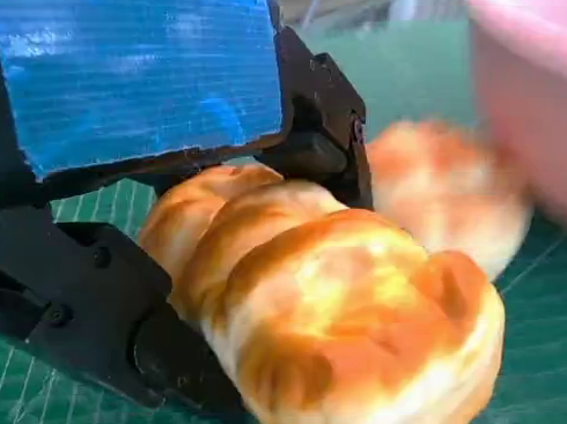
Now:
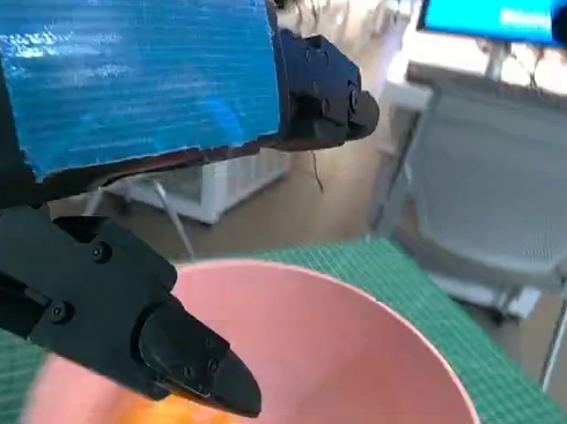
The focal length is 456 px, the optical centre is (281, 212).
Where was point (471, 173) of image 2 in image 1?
out of view
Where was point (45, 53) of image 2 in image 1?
on the gripper
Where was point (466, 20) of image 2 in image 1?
out of view
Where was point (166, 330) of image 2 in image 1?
on the gripper
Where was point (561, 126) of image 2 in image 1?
out of view
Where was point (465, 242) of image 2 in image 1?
out of view
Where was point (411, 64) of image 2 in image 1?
out of view
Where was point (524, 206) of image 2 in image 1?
out of view
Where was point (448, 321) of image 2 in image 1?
out of view
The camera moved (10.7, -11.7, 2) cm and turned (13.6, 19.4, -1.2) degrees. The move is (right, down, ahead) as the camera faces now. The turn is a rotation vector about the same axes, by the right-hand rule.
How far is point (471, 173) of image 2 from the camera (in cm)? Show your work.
Match in image 1: out of view, so can't triangulate
Estimated depth ~ 100.5 cm
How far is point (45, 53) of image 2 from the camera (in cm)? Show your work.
Match in image 1: it moves with the camera, so can't triangulate
Estimated depth ~ 5.4 cm
